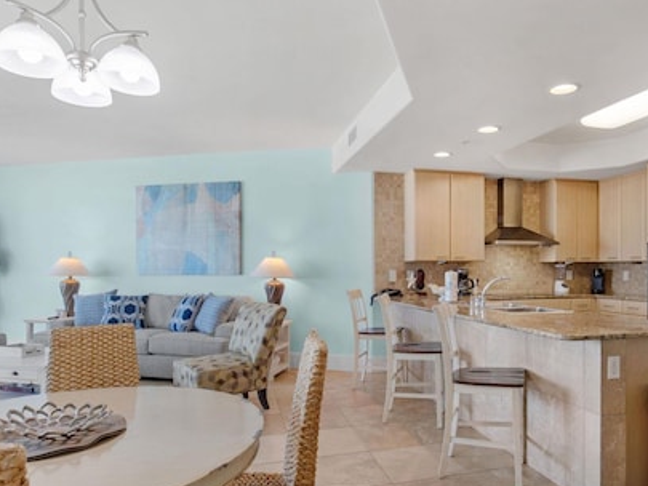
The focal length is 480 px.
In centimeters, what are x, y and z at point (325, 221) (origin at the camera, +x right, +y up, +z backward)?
(4, 25, -579)

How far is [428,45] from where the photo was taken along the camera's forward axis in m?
2.36

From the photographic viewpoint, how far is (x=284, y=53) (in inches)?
129

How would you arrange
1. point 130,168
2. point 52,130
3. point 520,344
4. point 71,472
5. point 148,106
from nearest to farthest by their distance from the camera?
point 71,472
point 520,344
point 148,106
point 52,130
point 130,168

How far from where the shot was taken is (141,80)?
236 centimetres

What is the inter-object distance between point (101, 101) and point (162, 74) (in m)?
1.34

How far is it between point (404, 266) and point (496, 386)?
322cm

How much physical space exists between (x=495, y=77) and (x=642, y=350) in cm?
170

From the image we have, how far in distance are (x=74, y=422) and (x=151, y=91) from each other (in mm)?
1571

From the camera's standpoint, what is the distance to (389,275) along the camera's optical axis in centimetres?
559

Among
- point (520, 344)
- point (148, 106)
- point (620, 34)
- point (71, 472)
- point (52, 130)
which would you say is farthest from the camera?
point (52, 130)

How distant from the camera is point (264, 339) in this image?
3.96 metres

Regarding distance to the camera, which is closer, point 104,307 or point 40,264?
point 104,307

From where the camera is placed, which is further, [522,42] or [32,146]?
[32,146]

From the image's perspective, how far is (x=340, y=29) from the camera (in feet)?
9.57

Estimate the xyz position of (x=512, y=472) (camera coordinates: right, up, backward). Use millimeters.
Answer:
(1125, -1365, -2650)

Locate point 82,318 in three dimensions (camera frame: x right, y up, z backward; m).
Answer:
(-2.75, -0.90, -5.75)

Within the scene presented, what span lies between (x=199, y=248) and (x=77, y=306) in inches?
59.1

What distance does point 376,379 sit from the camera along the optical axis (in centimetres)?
507

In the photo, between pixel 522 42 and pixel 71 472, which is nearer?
pixel 71 472

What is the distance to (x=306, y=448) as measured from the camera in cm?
144

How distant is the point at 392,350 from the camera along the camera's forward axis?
144 inches

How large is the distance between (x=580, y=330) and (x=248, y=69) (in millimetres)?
2804
